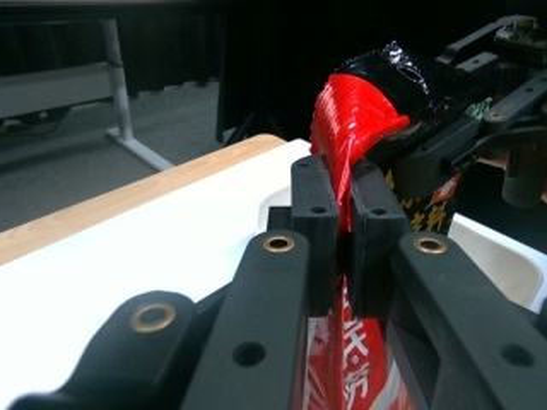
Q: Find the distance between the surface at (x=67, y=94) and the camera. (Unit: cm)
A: 162.5cm
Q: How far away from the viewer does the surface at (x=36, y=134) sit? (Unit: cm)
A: 190.6cm
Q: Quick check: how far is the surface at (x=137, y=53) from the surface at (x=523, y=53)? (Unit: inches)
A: 93.2in
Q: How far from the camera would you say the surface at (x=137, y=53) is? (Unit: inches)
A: 87.1in
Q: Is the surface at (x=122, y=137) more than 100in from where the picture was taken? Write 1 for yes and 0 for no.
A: 0
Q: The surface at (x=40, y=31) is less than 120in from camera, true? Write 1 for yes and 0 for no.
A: 1
